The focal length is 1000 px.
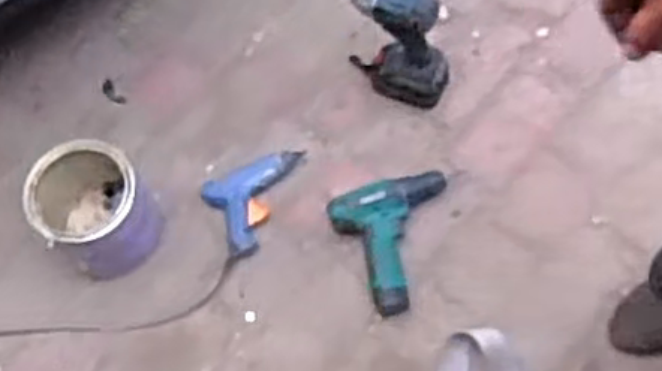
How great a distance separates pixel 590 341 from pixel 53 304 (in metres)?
0.803

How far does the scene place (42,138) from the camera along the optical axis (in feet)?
5.298

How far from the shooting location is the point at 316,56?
169.0 cm

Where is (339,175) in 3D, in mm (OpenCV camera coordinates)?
(13, -15, 1569)

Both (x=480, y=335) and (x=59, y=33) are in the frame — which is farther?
(x=59, y=33)

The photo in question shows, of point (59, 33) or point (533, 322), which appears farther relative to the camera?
point (59, 33)

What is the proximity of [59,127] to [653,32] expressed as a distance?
45.48 inches

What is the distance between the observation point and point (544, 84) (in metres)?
1.595

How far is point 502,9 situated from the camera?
167.6 centimetres

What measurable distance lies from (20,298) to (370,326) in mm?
532

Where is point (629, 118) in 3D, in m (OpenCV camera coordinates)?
(0.475, -0.106, 1.569)

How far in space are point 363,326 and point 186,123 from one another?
451 mm

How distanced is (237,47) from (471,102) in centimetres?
40.6

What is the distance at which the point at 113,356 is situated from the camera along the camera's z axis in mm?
1496

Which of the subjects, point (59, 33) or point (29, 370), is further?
point (59, 33)

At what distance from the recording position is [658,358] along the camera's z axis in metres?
1.426

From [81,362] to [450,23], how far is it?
2.628ft

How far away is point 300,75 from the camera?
1.685 metres

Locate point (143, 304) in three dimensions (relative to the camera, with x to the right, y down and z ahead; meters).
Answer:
(-0.284, 0.180, 1.532)

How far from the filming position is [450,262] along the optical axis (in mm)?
1491

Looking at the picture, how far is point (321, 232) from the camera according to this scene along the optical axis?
1.533 meters
